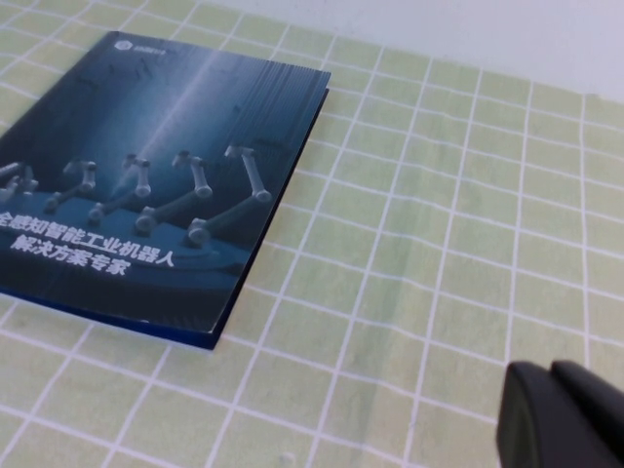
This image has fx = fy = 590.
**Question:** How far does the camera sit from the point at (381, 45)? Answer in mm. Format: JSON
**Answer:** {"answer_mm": 582}

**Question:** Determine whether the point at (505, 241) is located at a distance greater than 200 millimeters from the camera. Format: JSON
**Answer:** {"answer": true}

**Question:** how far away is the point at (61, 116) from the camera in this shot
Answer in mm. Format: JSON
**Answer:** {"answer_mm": 453}

